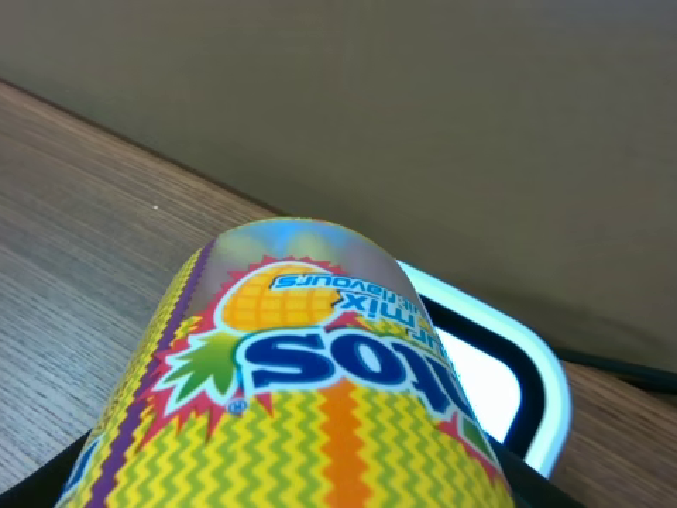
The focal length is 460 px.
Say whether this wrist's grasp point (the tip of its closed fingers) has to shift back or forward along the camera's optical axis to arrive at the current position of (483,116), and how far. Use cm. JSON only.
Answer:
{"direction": "forward", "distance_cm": 9.3}

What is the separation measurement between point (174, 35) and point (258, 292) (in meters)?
0.208

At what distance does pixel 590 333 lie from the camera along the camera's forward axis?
0.786 feet

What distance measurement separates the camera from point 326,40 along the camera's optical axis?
7.62 inches

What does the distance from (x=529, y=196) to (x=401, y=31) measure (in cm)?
8.7

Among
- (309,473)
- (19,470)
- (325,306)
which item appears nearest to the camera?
(309,473)

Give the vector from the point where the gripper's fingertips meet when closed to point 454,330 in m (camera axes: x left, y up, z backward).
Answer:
(-0.044, 0.012, -0.046)

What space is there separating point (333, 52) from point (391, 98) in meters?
0.032

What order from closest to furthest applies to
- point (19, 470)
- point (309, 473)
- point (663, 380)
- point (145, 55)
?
point (309, 473)
point (19, 470)
point (663, 380)
point (145, 55)

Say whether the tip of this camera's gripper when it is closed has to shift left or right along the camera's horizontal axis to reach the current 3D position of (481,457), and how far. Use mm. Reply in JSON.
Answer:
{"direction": "right", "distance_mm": 29}

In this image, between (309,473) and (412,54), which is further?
(412,54)

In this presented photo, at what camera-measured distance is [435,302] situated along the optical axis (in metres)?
0.142

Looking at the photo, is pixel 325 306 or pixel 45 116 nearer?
pixel 325 306

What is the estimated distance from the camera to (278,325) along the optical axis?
68 millimetres

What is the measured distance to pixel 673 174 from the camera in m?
0.170

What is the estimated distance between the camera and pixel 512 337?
0.458 ft

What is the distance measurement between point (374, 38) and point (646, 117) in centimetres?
9.9

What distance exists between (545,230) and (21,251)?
26.8 cm

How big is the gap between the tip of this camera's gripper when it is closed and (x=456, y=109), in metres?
0.146

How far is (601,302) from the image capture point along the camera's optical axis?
223 mm

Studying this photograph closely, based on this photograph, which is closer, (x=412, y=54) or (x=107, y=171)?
(x=412, y=54)

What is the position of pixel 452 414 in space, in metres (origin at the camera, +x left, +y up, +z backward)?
(-0.015, -0.022, -0.064)

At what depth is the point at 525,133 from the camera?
18.4cm

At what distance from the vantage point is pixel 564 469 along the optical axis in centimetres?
20.8

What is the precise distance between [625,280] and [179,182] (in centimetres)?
24.0

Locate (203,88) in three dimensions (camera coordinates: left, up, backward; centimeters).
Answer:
(7.5, 9.3, -24.8)

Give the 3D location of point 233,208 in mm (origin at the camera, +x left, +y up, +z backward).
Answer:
(64, 28, -271)
